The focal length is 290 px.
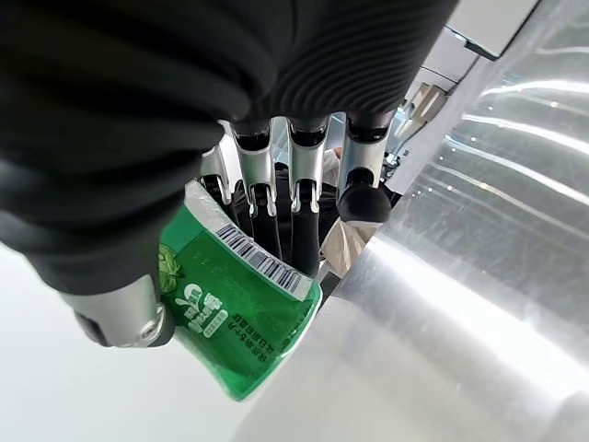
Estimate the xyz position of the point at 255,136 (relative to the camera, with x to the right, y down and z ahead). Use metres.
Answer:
(-0.011, -0.041, 0.122)

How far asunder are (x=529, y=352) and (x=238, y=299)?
0.525 feet

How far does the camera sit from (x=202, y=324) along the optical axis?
0.330 ft

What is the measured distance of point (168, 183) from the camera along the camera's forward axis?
6.4cm

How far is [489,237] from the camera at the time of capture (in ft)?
0.739

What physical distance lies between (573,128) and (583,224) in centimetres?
9.4

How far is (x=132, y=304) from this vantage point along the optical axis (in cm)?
8.0

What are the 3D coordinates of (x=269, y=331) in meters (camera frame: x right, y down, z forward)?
(-0.004, 0.033, 0.100)

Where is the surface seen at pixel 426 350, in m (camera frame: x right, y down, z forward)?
(0.101, 0.080, 0.203)

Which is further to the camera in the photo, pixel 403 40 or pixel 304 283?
pixel 304 283

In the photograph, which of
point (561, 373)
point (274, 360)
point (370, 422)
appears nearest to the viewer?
point (274, 360)

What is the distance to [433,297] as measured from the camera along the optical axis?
0.753 feet

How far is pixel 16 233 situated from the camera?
0.188 ft

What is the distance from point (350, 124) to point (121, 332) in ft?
0.326

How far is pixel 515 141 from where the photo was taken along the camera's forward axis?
27.7 centimetres

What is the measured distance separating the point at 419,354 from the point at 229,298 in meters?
0.166

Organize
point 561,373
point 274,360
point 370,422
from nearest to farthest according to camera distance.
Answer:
1. point 274,360
2. point 561,373
3. point 370,422

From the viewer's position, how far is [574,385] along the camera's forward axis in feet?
0.431

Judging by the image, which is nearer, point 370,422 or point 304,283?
point 304,283

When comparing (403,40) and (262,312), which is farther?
(262,312)

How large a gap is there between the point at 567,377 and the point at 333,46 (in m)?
0.180

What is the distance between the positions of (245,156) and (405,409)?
0.183 m

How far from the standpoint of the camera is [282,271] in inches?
4.55
